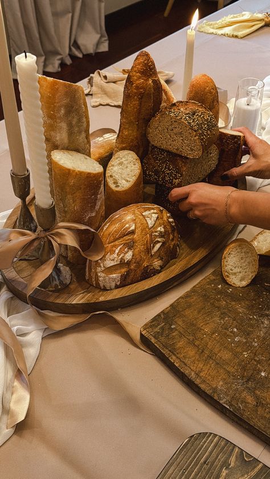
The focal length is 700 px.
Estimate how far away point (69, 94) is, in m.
1.062
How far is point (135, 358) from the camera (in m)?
1.065
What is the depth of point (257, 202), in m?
1.151
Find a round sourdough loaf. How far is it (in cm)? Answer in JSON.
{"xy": [134, 246], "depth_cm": 109.7}
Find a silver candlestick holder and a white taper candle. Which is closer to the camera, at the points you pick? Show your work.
Silver candlestick holder: at (48, 251), depth ~ 111.2 cm
White taper candle: at (34, 126), depth ~ 97.4 cm
Comparison: 97.4 < 111.2
Answer: white taper candle
